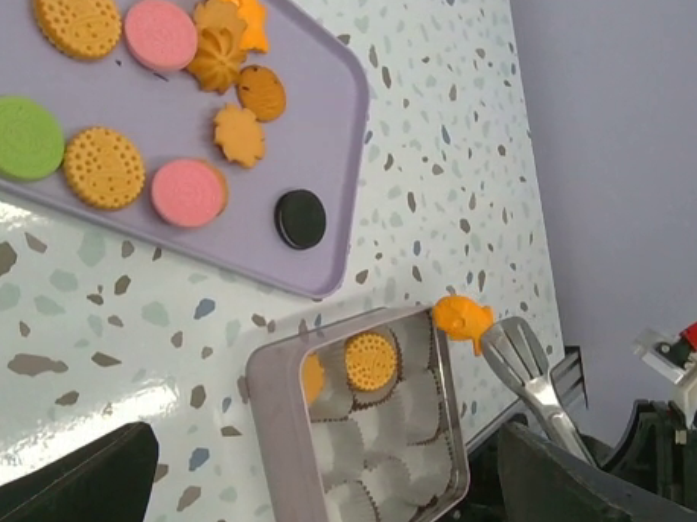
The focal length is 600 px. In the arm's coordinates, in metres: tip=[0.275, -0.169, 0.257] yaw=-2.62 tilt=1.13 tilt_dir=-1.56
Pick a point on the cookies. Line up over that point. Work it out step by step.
Cookies: pixel (104, 168)
Spot straight below the gripper: (7, 399)
Error right in the picture: about 0.042 m
Error up in the picture: about 0.135 m
Picture right, in the arm's axes = (cos(yaw), sin(yaw)) = (cos(-2.62), sin(-2.62)) = (-0.867, -0.498)
Picture up, in the arm's axes = (-sin(yaw), cos(yaw)) = (0.498, -0.867)
Move = error right * picture right + error up * picture up = 0.042 * (-0.867, -0.498) + 0.135 * (0.498, -0.867) = (0.031, -0.138) m
Goal = tip + move = (0.275, -0.169) + (0.031, -0.138) = (0.306, -0.307) m
Distance to move = sqrt(0.031^2 + (-0.138)^2) = 0.141 m
Already lined up (within 0.02 m)? 0.141 >= 0.02, so no
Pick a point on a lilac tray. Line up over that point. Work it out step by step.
Lilac tray: pixel (317, 155)
Spot straight below the gripper: (7, 399)
Error right in the picture: about 0.222 m
Error up in the picture: about 0.193 m
Picture right, in the arm's axes = (cos(yaw), sin(yaw)) = (cos(-2.62), sin(-2.62)) = (-0.867, -0.498)
Picture up, in the arm's axes = (-sin(yaw), cos(yaw)) = (0.498, -0.867)
Move = error right * picture right + error up * picture up = 0.222 * (-0.867, -0.498) + 0.193 * (0.498, -0.867) = (-0.096, -0.278) m
Goal = tip + move = (0.275, -0.169) + (-0.096, -0.278) = (0.179, -0.447) m
Distance to move = sqrt((-0.096)^2 + (-0.278)^2) = 0.294 m
Already lined up (within 0.02 m)? 0.294 >= 0.02, so no
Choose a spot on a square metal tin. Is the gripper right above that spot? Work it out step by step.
Square metal tin: pixel (277, 467)
Spot straight below the gripper: (7, 399)
Error right in the picture: about 0.179 m
Error up in the picture: about -0.054 m
Picture right, in the arm's axes = (cos(yaw), sin(yaw)) = (cos(-2.62), sin(-2.62)) = (-0.867, -0.498)
Picture up, in the arm's axes = (-sin(yaw), cos(yaw)) = (0.498, -0.867)
Move = error right * picture right + error up * picture up = 0.179 * (-0.867, -0.498) + (-0.054) * (0.498, -0.867) = (-0.182, -0.042) m
Goal = tip + move = (0.275, -0.169) + (-0.182, -0.042) = (0.093, -0.211) m
Distance to move = sqrt((-0.182)^2 + (-0.042)^2) = 0.187 m
Lined up (within 0.02 m)? 0.187 >= 0.02, so no
